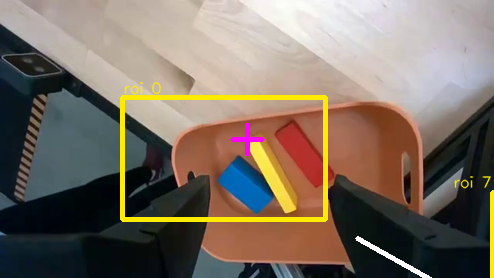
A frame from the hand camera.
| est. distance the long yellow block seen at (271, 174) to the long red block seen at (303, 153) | 41 mm |
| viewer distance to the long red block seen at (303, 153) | 268 mm |
